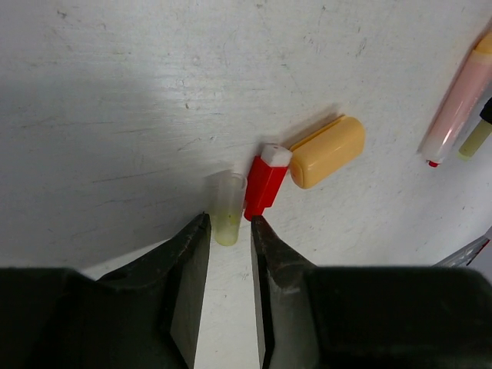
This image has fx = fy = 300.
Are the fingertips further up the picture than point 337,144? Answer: Nope.
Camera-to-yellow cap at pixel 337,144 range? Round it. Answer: About 15 cm.
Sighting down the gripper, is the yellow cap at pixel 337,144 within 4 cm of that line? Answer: Nope.
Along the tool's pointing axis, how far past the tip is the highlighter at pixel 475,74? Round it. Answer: About 10 cm.
